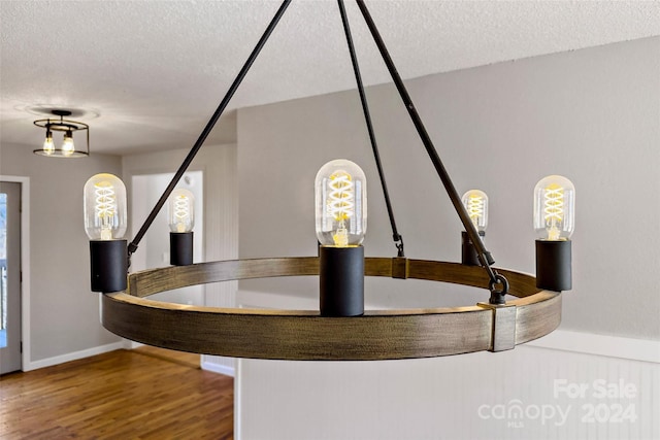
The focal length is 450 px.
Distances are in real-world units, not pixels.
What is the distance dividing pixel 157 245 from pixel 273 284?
3.17 metres

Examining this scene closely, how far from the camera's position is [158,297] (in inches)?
178

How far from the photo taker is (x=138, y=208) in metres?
5.23

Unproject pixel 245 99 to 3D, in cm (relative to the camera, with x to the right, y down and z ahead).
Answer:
(-50, -71, 266)

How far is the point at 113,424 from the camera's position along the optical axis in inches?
136

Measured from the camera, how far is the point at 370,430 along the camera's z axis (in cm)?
224

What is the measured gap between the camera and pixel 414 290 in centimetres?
220

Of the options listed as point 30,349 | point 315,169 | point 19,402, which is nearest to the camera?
point 315,169

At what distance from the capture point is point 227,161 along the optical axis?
14.2 feet

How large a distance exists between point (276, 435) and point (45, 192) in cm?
364

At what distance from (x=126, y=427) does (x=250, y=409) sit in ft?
4.53

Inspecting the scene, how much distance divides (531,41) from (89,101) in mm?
2376

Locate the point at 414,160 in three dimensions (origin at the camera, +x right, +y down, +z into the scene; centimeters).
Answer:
(41, -29, 221)

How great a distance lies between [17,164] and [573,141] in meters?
4.77

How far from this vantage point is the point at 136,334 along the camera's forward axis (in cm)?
62

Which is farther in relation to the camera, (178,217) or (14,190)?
(14,190)

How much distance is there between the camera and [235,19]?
153cm

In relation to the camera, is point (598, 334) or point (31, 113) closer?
point (598, 334)

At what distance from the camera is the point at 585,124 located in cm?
180

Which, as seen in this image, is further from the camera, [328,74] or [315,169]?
[315,169]

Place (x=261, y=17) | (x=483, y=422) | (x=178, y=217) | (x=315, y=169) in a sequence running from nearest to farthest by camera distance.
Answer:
1. (x=178, y=217)
2. (x=261, y=17)
3. (x=483, y=422)
4. (x=315, y=169)

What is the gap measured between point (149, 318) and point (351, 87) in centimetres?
198

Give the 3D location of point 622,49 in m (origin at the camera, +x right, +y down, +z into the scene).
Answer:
(1.13, -0.65, 1.73)
